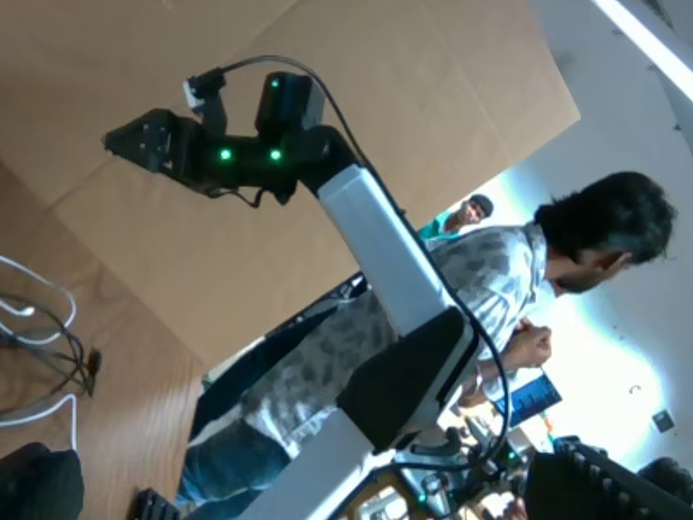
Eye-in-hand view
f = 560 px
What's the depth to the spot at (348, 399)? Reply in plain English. The depth of the spot at (348, 399) is 0.487 m.
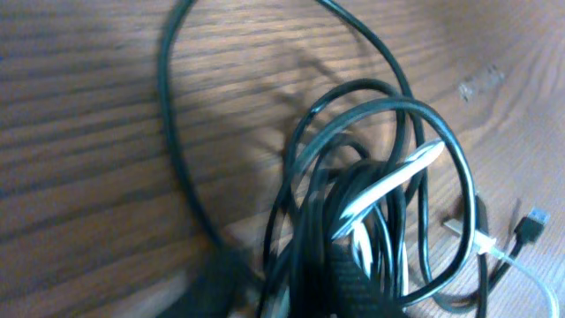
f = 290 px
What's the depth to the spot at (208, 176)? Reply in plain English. The depth of the spot at (208, 176) is 0.114 m.
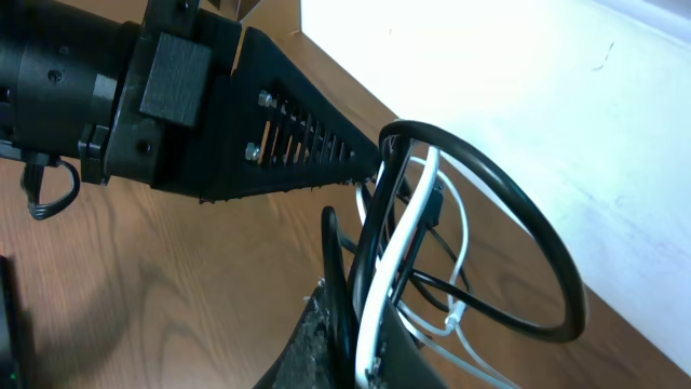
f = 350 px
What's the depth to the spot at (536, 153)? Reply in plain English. The depth of the spot at (536, 153) is 0.537 m.
